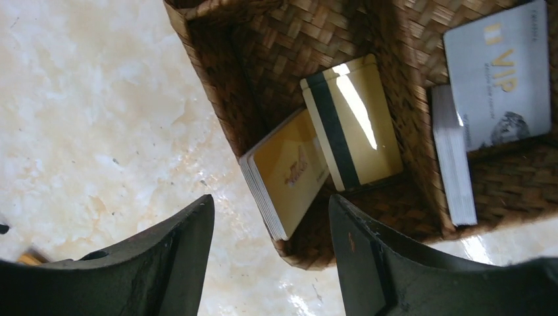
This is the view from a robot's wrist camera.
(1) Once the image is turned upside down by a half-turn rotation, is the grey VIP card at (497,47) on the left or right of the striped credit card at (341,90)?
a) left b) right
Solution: a
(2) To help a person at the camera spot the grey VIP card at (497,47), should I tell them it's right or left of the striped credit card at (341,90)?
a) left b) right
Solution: b
